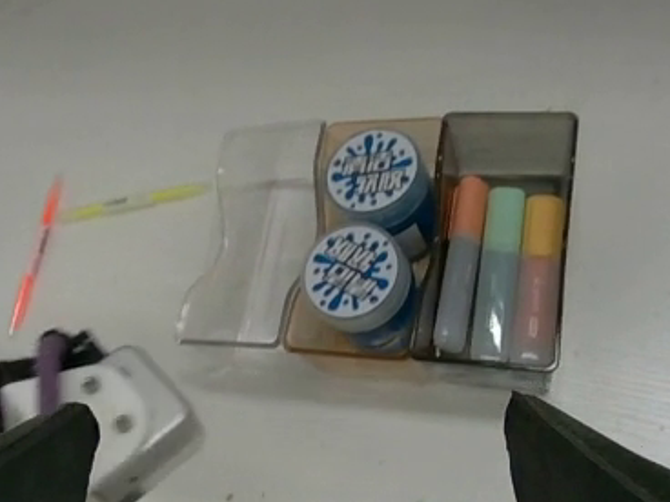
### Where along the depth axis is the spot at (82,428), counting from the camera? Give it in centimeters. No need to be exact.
14 cm

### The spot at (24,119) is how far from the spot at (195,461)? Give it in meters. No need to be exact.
0.40 m

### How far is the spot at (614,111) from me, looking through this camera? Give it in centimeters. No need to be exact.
50 cm

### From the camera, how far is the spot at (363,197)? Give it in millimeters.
442 mm

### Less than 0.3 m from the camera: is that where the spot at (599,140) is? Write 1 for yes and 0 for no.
0

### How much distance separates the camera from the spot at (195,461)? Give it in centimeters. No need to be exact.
49 cm

